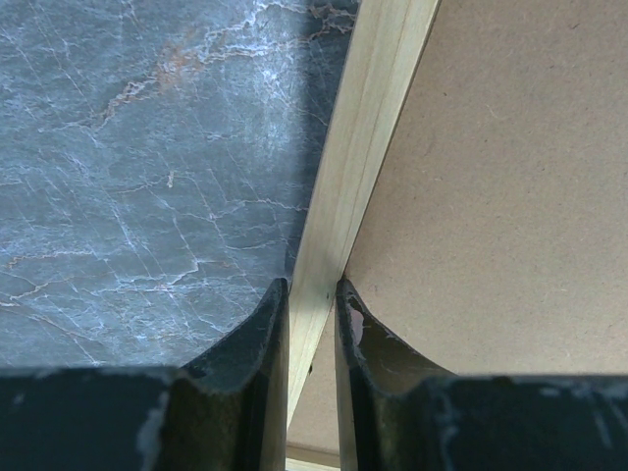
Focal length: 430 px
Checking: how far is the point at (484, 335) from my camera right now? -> 15.7 cm
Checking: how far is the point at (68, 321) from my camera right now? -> 19.3 cm
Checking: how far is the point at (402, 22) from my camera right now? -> 9.3 cm
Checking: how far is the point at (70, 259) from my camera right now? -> 16.7 cm
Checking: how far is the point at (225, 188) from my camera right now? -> 13.8 cm
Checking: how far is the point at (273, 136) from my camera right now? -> 12.5 cm
